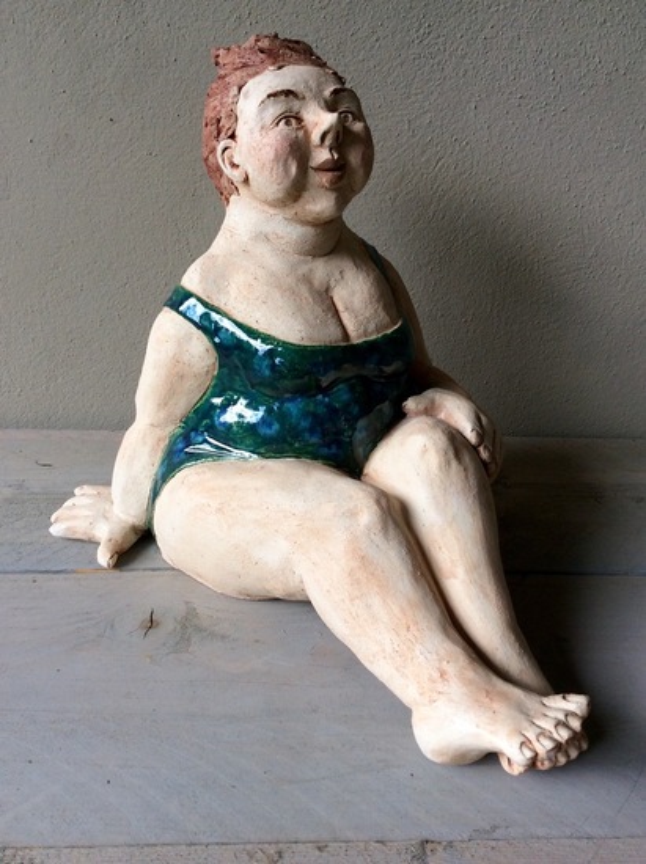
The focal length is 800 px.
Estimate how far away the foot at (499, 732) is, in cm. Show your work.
Opposite edges: (411, 710), (582, 734)
Real span ≈ 8.6 cm
Apparent span = √((582 - 411)² + (734 - 710)²) = 173 px
Depth = focal length × real span / apparent span = 800 × 8.6 / 173 = 39.8 cm
